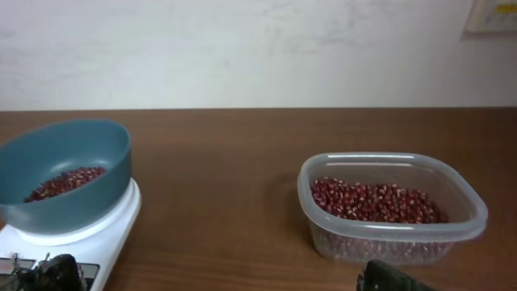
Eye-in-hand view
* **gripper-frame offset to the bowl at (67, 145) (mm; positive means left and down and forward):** [+212, +72, +300]
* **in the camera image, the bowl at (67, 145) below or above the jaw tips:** above
